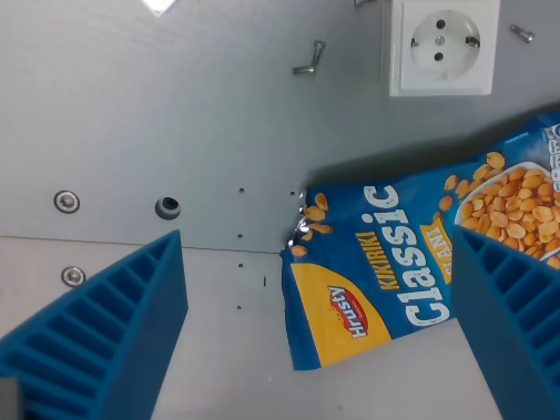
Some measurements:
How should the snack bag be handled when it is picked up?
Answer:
Gently, without crushing the contents.
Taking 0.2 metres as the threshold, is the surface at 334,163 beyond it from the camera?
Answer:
Yes
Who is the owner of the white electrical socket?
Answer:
The owner of the socket cannot be determined from the photo.
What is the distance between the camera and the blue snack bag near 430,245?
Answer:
0.370 metres
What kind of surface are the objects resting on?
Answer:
They are resting on a smooth, pale grey surface with a seam and several holes.
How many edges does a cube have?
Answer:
A cube has twelve edges.
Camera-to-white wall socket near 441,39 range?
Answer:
0.334 metres
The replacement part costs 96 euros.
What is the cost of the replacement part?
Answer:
96 euros
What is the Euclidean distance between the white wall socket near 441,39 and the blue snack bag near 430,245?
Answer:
0.112 metres
